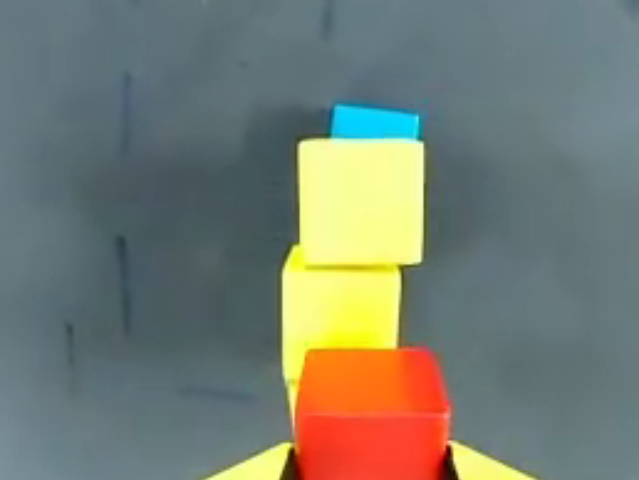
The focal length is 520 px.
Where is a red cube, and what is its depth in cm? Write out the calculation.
Pixel: (370, 404)
Edges: (295, 437), (447, 437)
Size in the image = 447 - 295 = 152 px
Actual size ~ 3.1 cm
Distance from the camera = focal length * actual size / size in the image = 520 * 3.1 / 152 = 10.6 cm
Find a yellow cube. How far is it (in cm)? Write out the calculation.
Pixel: (362, 186)
Edges: (361, 139), (361, 265)
Size in the image = 265 - 139 = 126 px
Actual size ~ 3.1 cm
Distance from the camera = focal length * actual size / size in the image = 520 * 3.1 / 126 = 12.8 cm
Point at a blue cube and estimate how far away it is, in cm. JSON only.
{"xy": [352, 120], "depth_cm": 20.0}
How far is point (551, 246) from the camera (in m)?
0.223
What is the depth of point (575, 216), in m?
0.221
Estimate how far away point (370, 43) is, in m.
0.199
